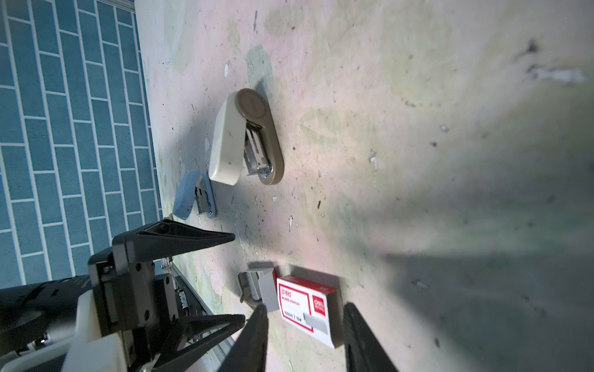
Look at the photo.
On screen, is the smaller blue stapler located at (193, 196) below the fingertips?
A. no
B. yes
A.
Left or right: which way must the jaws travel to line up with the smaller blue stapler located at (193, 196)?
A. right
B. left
B.
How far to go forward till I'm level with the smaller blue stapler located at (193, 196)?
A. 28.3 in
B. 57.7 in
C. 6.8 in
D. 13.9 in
C.
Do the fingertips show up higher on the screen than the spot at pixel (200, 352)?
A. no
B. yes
B.
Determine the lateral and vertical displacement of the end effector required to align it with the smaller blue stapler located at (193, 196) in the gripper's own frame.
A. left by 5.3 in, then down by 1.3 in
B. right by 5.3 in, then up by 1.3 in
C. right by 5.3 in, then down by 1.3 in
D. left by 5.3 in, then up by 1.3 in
A.
